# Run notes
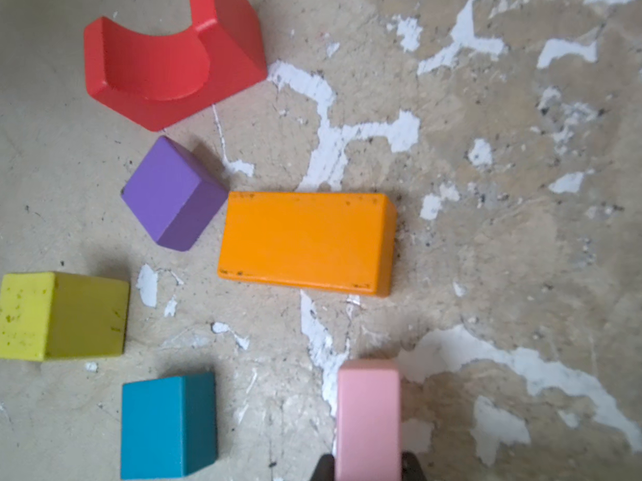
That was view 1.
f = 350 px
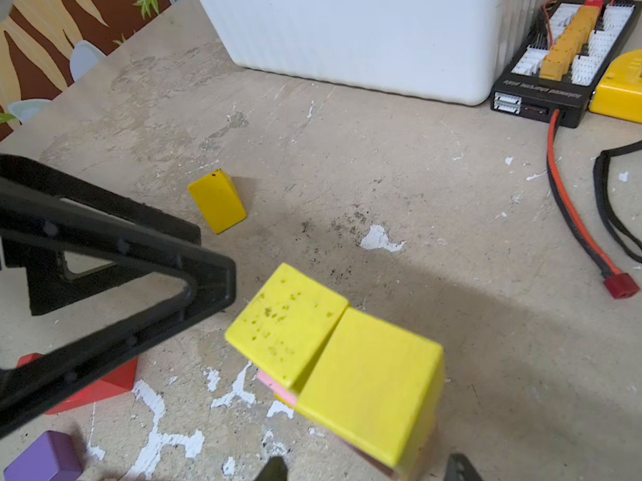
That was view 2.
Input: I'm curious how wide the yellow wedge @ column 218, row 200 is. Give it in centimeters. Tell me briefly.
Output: It measures about 3.1 centimeters.
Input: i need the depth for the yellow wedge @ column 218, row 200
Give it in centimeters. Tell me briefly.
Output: 28.2 centimeters or so.
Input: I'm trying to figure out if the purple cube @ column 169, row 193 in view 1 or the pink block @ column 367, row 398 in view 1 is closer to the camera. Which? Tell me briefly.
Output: The pink block.
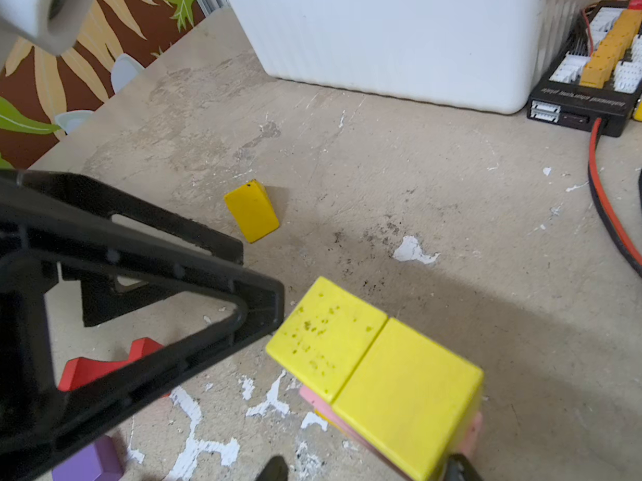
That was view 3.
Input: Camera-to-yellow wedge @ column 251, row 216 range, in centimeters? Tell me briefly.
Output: I'd estimate 28.8 centimeters.
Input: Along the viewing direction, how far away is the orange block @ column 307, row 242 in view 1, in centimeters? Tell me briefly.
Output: Maybe 11.1 centimeters.
